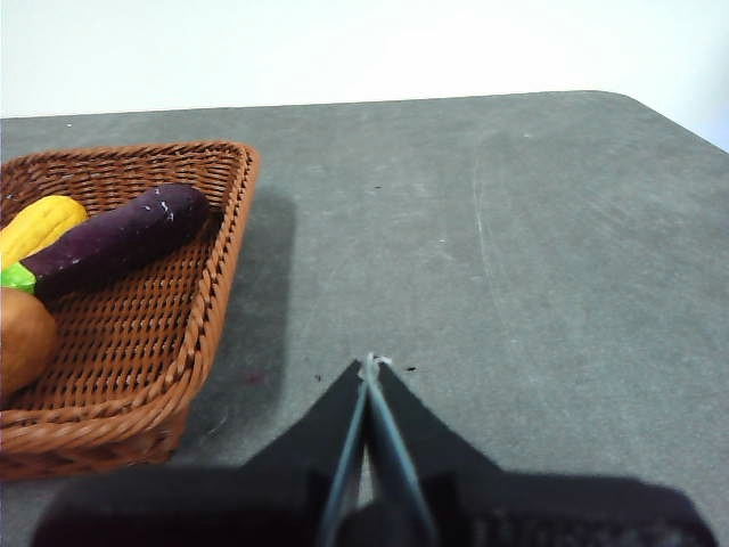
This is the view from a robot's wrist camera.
Can you tell how much farther the camera is from the spot at pixel (211, 84) than from the spot at pixel (686, 414) in centimetres? Roughly is fine. Leave out the unit.
42

what is distance of the spot at pixel (13, 45) to the camera
Report lengths in centimetres. Roughly is fine. Leave out the unit.
63

Tell me if the spot at pixel (562, 311) is beyond 20 cm from the camera. Return a boolean.
True

From where this photo was taken, how far away is the spot at pixel (542, 279) in centimetres? Roughly is fine. Leave out the unit.
36

